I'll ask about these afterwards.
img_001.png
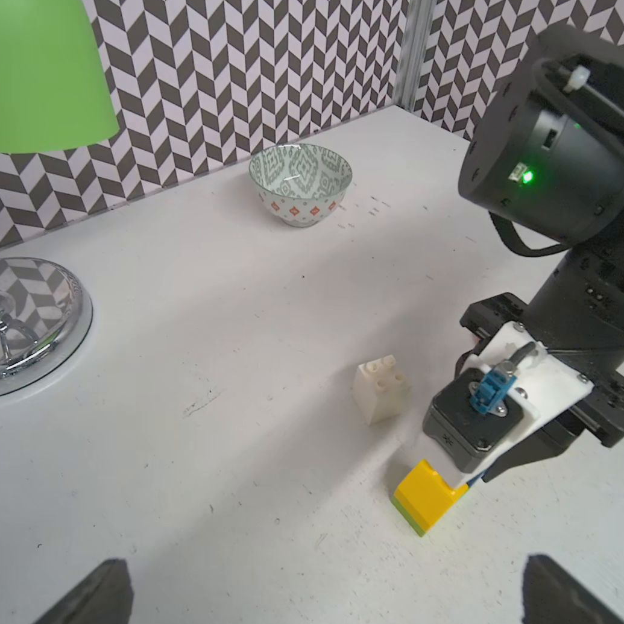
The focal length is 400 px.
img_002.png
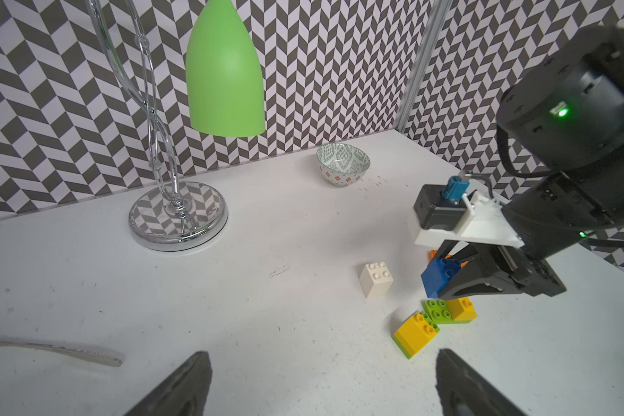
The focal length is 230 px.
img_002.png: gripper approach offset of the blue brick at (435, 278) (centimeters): 16.5
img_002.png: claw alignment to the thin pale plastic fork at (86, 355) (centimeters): 23.1 to the left, then 13.7 down
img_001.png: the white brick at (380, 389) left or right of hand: right
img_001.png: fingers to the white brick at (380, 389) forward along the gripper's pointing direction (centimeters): 18.7
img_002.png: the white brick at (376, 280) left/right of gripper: right
